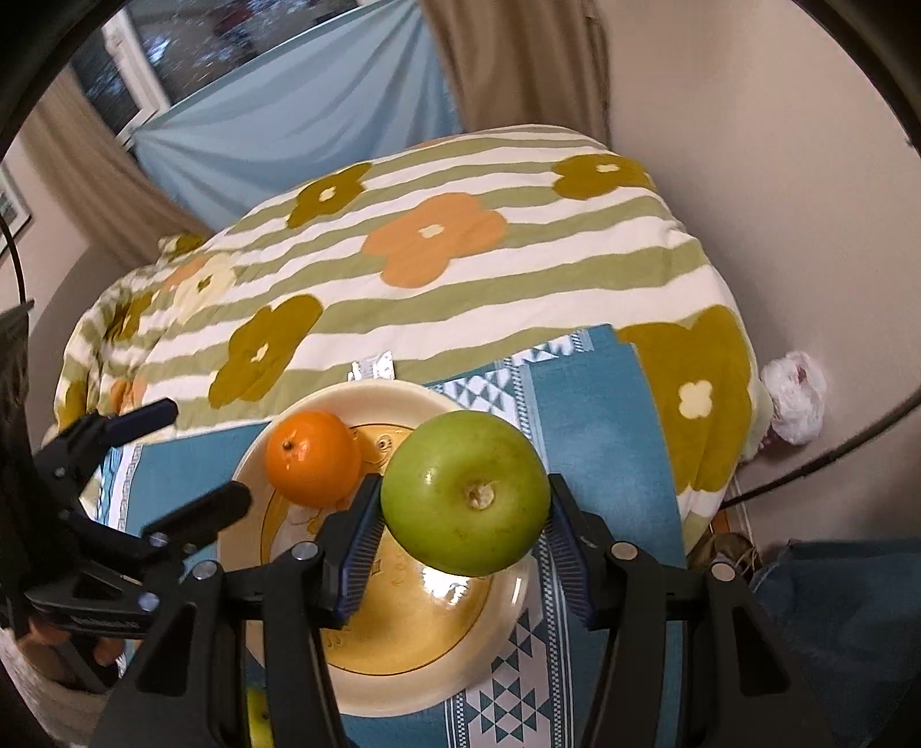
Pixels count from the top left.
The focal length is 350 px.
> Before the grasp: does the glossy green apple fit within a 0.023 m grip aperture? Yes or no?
No
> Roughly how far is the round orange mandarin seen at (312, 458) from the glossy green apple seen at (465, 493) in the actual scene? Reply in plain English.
About 0.120 m apart.
